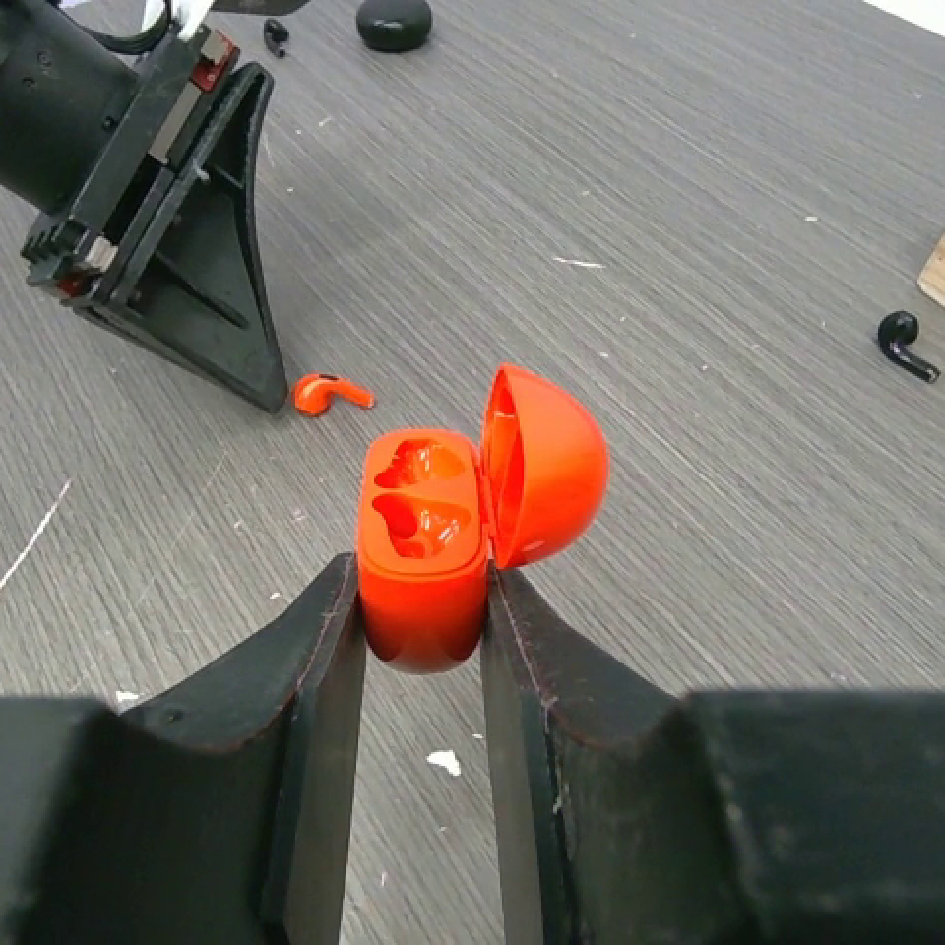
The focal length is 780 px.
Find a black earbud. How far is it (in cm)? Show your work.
Location: (898, 329)
Edge pixels: (890, 313), (916, 375)
Apparent size = sqrt((916 - 890)**2 + (375 - 313)**2) = 67 px
True size ~ 2.8 cm
Depth = focal length * true size / apparent size = 780 * 2.8 / 67 = 32.6 cm
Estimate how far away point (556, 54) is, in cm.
48.4
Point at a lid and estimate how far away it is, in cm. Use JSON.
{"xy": [544, 451], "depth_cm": 11.5}
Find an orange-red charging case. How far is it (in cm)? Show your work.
Location: (451, 506)
Edge pixels: (363, 612), (565, 392)
Apparent size = sqrt((565 - 363)**2 + (612 - 392)**2) = 299 px
True size ~ 4.8 cm
Depth = focal length * true size / apparent size = 780 * 4.8 / 299 = 12.5 cm
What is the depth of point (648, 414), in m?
0.313
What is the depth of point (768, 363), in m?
0.327
